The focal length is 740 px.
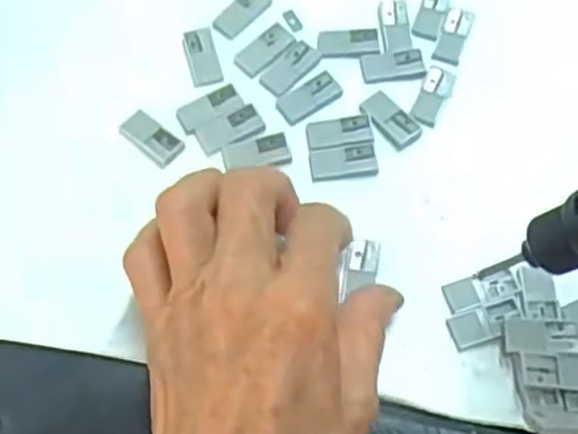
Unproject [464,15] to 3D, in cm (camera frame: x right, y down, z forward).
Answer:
(8.2, -9.4, 34.2)

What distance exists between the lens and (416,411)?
0.26 m

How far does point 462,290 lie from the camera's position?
0.28 meters

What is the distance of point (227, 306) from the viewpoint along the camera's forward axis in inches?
8.53

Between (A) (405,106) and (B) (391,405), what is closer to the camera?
(B) (391,405)

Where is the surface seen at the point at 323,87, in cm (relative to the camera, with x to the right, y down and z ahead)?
(1.5, -5.7, 32.5)

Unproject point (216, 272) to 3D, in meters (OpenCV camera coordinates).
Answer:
(-0.022, 0.017, 0.227)

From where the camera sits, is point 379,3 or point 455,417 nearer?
point 455,417

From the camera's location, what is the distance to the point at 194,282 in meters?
0.23

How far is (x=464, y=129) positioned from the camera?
318 millimetres

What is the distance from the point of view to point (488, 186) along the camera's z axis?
1.004ft

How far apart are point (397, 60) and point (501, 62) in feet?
0.15

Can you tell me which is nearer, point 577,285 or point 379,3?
point 577,285

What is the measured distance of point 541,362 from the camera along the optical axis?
0.876 ft

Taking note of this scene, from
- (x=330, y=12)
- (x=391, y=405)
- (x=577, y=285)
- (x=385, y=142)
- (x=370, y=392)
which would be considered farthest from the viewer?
(x=330, y=12)

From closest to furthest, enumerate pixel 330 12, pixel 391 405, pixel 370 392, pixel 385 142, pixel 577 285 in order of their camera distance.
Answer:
pixel 370 392 → pixel 391 405 → pixel 577 285 → pixel 385 142 → pixel 330 12

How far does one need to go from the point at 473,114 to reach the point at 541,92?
0.102 ft

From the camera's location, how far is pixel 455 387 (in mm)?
266

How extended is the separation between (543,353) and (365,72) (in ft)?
0.47

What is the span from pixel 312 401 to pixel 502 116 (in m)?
0.17

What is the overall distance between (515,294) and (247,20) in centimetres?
17.1

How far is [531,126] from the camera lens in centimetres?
31.5

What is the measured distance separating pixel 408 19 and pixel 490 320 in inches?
5.76
